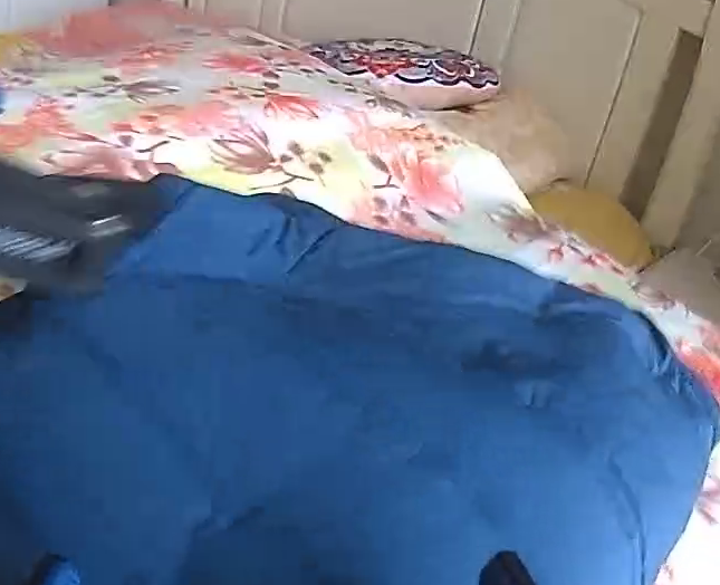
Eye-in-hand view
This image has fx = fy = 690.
I wonder if the point at (38, 13) is further away from the camera than the point at (429, 78).
=> Yes
What's the z-distance of the point at (230, 42) from the camera? Reply in plain English.
=> Its depth is about 73.1 cm.
In this picture, how far from the camera is the point at (174, 439)? Reply in plain English.
=> 17.2 cm from the camera.
Please report the distance between the lens and the point at (648, 32). Reply in plain English.
=> It's roughly 110.0 cm from the lens.
What's the distance from my viewpoint to the point at (55, 149)? Reply in plain English.
=> Roughly 43.6 cm from the viewpoint.
